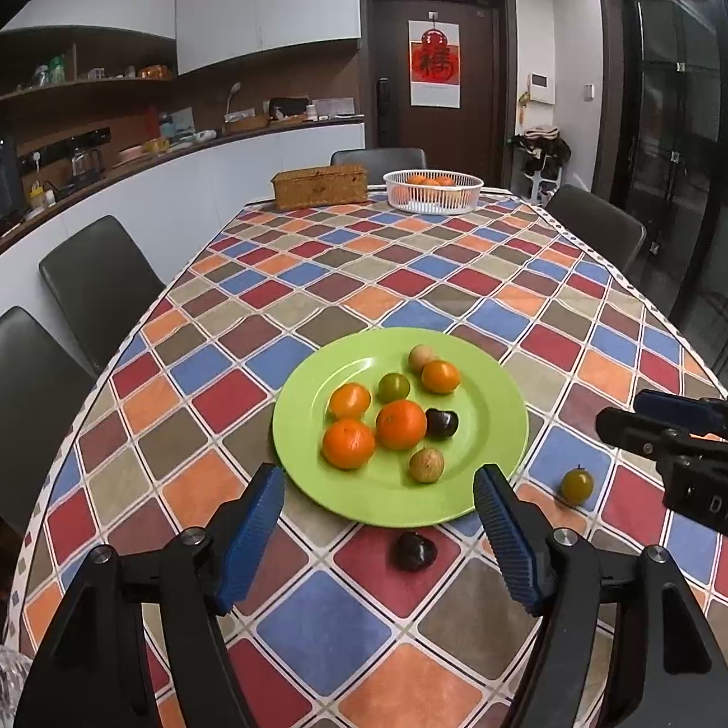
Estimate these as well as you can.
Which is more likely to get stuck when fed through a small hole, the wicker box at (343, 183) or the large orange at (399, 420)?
The wicker box

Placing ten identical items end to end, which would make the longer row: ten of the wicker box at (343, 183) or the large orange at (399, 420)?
The wicker box

